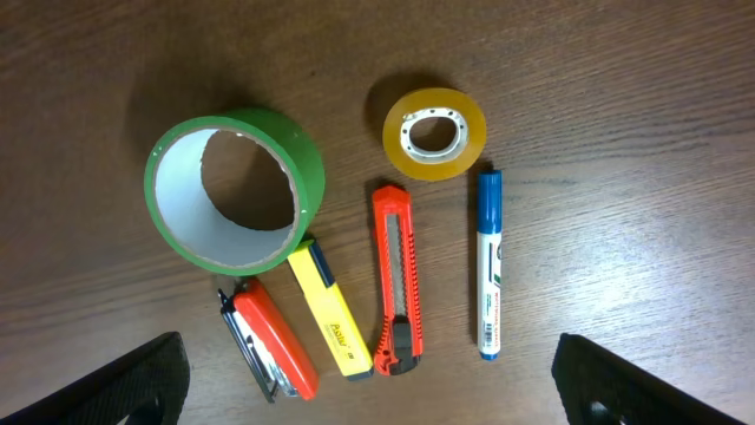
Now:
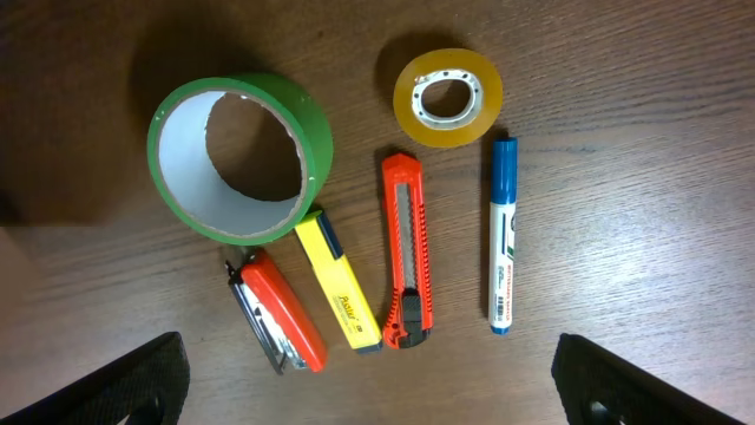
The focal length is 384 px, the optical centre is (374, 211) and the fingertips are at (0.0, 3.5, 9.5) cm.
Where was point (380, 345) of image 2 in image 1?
[371, 372]
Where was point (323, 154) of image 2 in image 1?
[315, 187]
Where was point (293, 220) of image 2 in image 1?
[285, 251]
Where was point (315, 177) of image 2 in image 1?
[307, 210]
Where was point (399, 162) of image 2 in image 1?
[388, 194]
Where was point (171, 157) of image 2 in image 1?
[167, 190]
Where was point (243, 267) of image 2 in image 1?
[236, 295]
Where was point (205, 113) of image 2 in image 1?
[201, 147]
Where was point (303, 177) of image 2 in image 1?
[295, 210]
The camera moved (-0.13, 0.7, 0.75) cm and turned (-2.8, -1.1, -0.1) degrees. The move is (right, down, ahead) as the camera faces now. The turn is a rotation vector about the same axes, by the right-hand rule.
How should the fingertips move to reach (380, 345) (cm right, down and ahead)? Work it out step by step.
Same point in image 1: (371, 372)
Lens distortion: small
Corrected for the turn = (371, 372) rotated by (2.8, 1.1, 0.1) degrees = (378, 350)
Disparity in y = 350 - 345 = 5 px, too small to triangulate
Depth ~ 28.5 cm
Right of the camera = (x - centre x) * depth / focal length = (380 - 374) * 28.5 / 384 = 0.4 cm
Down from the camera = (y - centre y) * depth / focal length = (345 - 211) * 28.5 / 384 = 9.9 cm
From the fingertips = (right, down, depth) - fingertips = (0.4, 9.9, 28.5) - (0.0, 3.5, 9.5) = (0.4, 6.4, 19.0) cm
Between the fingers? no
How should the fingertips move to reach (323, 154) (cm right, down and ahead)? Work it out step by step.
Same point in image 1: (315, 187)
Lens distortion: small
Corrected for the turn = (315, 187) rotated by (2.8, 1.1, 0.1) degrees = (322, 168)
Disparity in y = 168 - 154 = 14 px
Pixels from centre = 168 - 211 = -43 px
Depth = (focal length * move down - pixels from centre * move ahead) / disparity = (384 * 0.7 - (-43) * 0.75) / 14 = (268.8 - (-32.25)) / 14 = 301.05 / 14 = 21.5 cm
Right of the camera = (x - centre x) * depth / focal length = (323 - 374) * 21.5 / 384 = -2.9 cm
Down from the camera = (y - centre y) * depth / focal length = (154 - 211) * 21.5 / 384 = -3.2 cm
From the fingertips = (right, down, depth) - fingertips = (-2.9, -3.2, 21.5) - (0.0, 3.5, 9.5) = (-2.9, -6.7, 12.0) cm
Between the fingers? no
